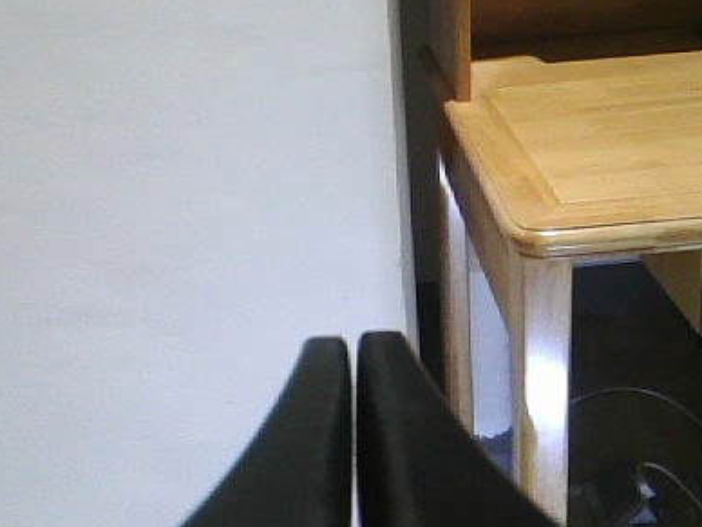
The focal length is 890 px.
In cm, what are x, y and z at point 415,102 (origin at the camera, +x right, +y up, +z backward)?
(7.8, 19.4, -106.4)

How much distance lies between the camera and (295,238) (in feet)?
3.07

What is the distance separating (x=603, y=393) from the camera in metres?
1.62

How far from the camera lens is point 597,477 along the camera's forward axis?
1447 mm

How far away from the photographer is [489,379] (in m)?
1.36

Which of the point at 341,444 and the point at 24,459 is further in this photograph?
the point at 24,459

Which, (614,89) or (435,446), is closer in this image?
(435,446)

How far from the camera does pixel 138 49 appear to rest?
0.83 meters

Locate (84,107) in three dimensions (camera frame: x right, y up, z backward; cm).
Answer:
(-25.8, 15.1, -85.8)

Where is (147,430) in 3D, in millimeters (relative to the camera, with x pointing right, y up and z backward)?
(-229, -186, -1038)

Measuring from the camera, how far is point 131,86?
85.0 centimetres

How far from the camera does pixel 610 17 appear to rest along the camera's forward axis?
1.06 m

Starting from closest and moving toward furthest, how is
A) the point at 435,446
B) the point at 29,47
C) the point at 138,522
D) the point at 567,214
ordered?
the point at 435,446
the point at 567,214
the point at 29,47
the point at 138,522

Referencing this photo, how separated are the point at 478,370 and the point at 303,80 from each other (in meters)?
0.64

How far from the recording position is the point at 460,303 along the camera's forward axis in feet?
4.01

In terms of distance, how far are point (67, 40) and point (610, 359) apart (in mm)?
1221

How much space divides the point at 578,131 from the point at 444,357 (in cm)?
56.1

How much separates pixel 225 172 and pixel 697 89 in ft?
1.54

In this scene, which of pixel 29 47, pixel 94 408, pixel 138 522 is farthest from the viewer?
pixel 138 522

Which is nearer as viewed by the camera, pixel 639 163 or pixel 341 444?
pixel 341 444

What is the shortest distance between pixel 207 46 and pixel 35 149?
0.660 ft

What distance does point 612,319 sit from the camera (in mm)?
1819

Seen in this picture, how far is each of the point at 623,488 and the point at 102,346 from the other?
2.758 feet
